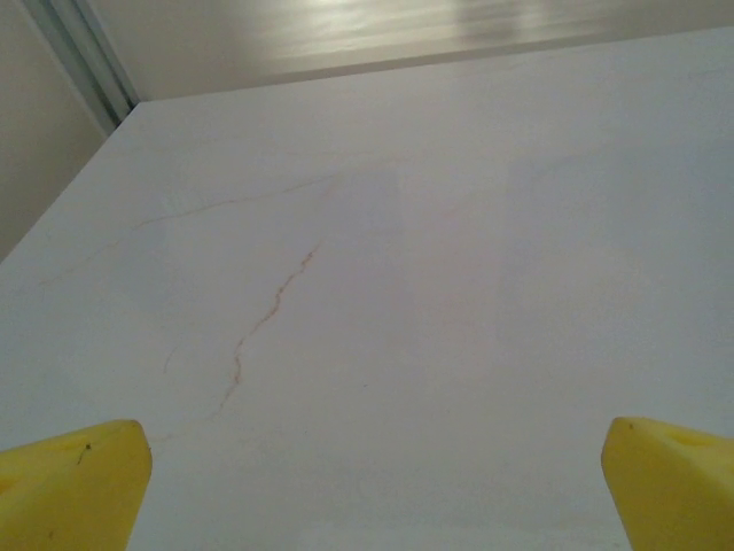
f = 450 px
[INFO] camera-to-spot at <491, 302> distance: 0.203 metres
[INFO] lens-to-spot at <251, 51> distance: 0.422 metres
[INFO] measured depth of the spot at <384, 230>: 0.248 metres
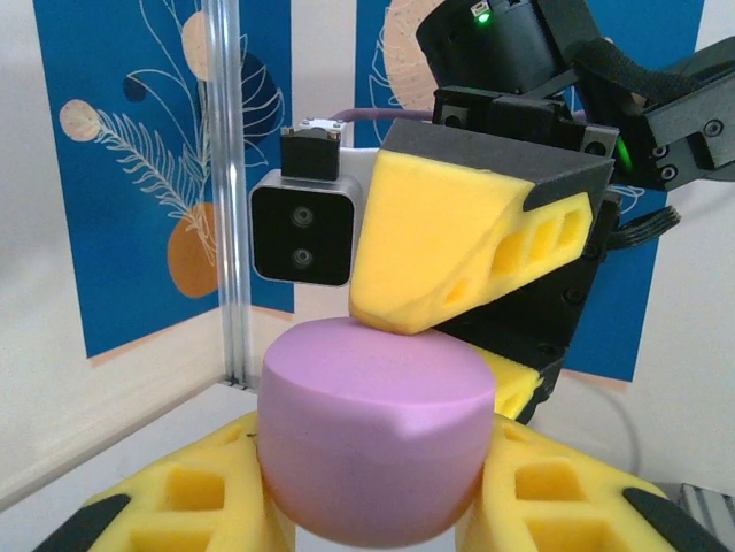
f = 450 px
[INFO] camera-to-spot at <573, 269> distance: 0.144 metres
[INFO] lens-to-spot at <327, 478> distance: 0.063 metres
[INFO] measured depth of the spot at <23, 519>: 0.502 metres
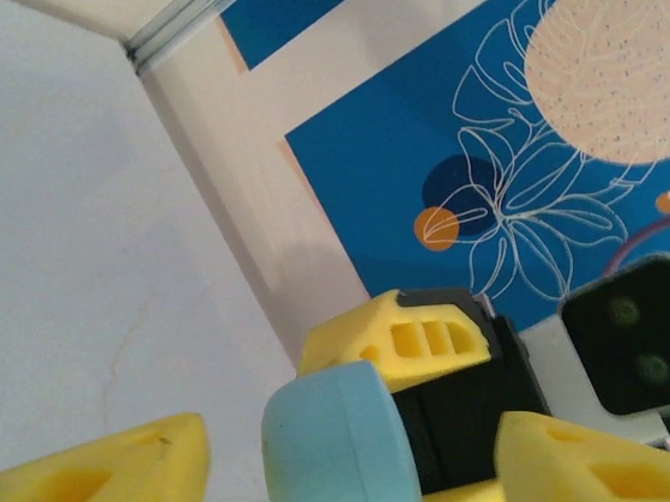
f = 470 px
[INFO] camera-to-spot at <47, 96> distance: 0.510 metres
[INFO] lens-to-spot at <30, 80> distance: 0.500 metres
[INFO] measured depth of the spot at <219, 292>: 0.604 metres
